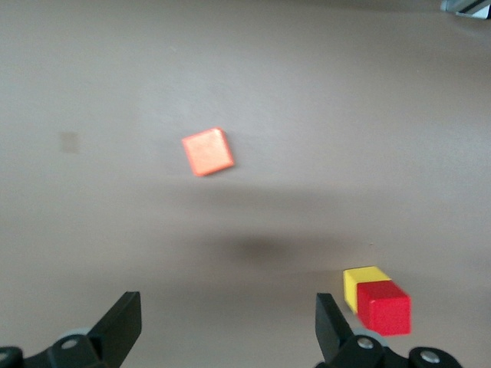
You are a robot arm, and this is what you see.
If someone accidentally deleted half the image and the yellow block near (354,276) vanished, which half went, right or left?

right

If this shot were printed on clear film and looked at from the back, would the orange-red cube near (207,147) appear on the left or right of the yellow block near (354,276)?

right

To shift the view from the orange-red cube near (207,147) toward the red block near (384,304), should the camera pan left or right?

right

